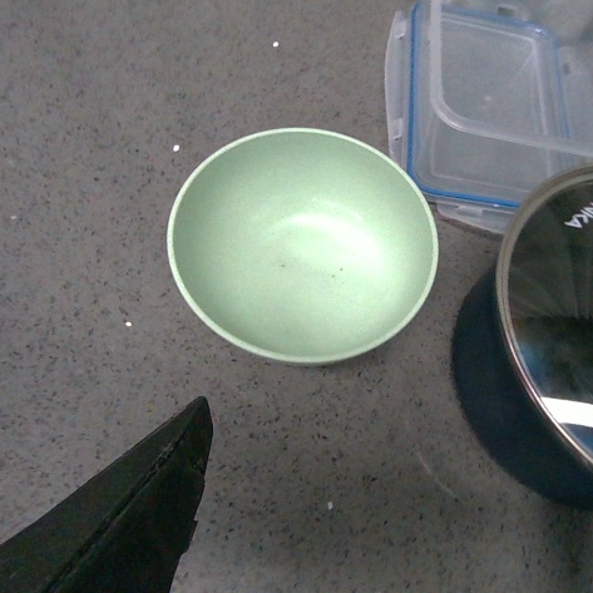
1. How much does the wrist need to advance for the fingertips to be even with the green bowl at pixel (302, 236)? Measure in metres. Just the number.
0.205
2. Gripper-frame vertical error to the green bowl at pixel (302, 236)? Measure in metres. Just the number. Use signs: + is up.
-0.049
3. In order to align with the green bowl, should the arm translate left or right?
left
